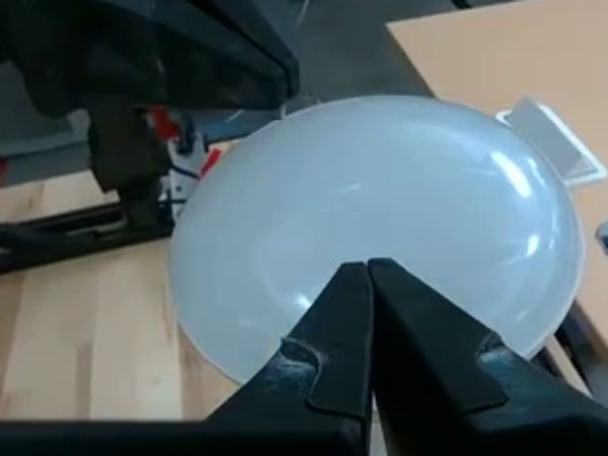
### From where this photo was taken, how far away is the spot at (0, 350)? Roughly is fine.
70 centimeters.

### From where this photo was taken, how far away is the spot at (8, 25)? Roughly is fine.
17 centimeters.

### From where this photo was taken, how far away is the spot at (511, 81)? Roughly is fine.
97 centimeters.

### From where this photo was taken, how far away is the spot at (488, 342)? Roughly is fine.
8 centimeters.

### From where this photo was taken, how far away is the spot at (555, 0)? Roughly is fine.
115 centimeters.

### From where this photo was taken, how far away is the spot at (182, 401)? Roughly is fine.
63 centimeters.

